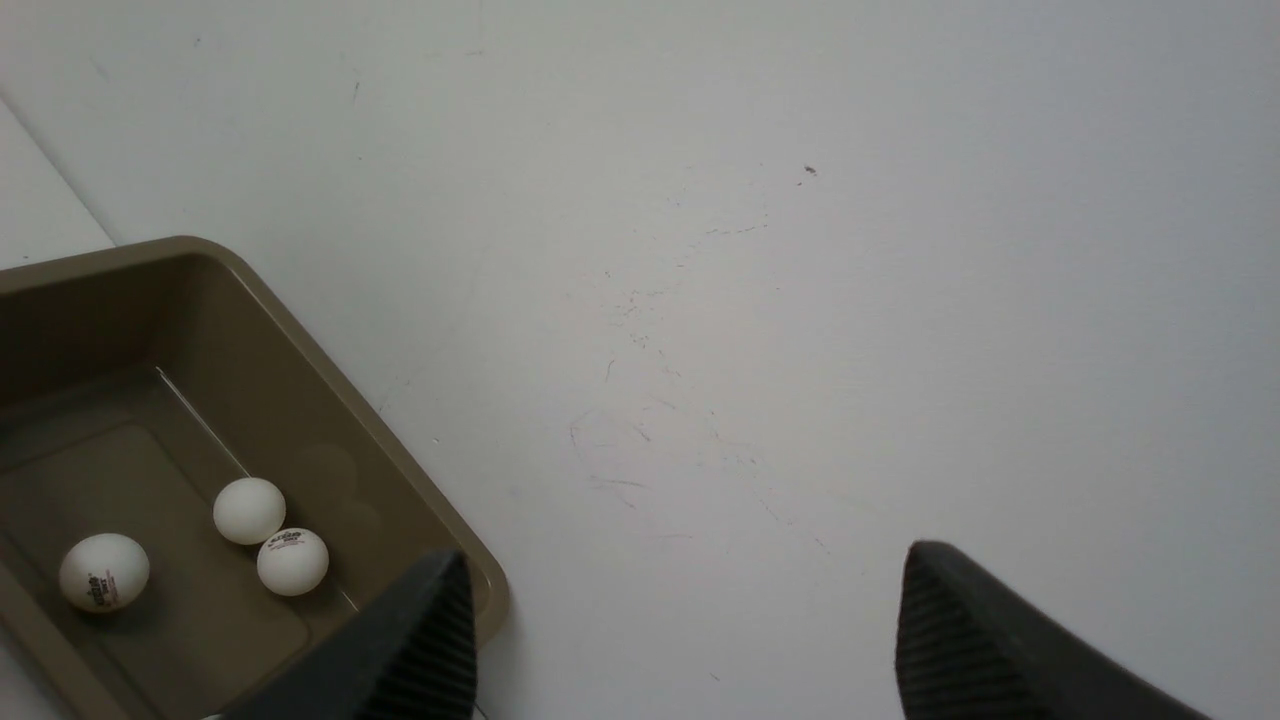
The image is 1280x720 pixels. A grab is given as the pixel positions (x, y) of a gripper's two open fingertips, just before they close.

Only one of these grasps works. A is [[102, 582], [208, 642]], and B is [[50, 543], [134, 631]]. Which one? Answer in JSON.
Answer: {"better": "B", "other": "finger_hits_object"}

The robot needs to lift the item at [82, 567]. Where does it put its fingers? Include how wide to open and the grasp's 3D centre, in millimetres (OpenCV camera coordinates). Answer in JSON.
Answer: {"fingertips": [[40, 554], [150, 612]], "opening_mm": 62, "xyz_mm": [-296, 110, 480]}

